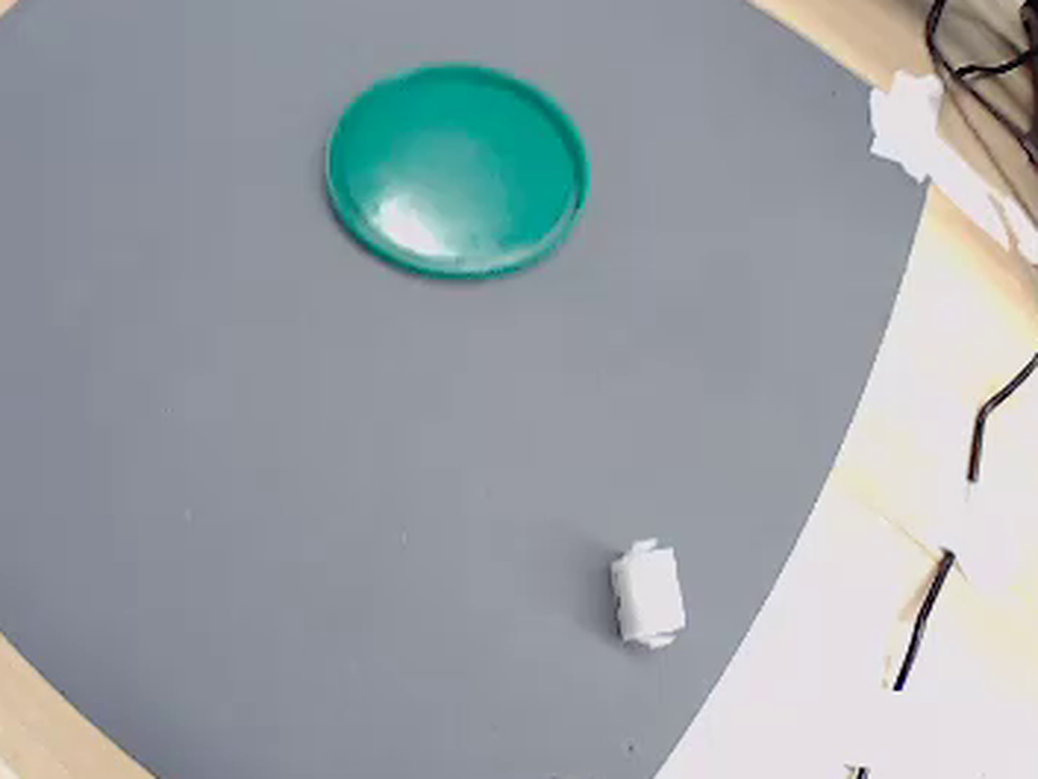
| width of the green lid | 0.086 m |
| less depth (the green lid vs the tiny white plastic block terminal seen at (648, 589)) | the tiny white plastic block terminal |
